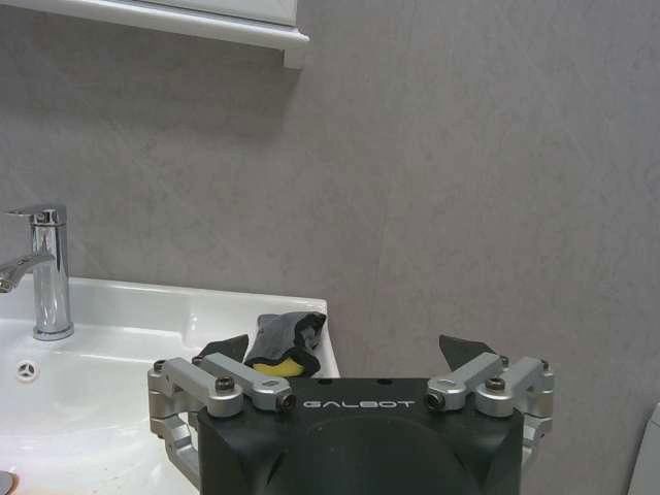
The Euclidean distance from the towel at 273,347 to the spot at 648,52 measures 72.8 cm.
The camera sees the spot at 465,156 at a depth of 63.7 cm.
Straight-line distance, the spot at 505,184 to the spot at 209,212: 47.7 cm.
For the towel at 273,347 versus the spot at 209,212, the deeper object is the spot at 209,212.
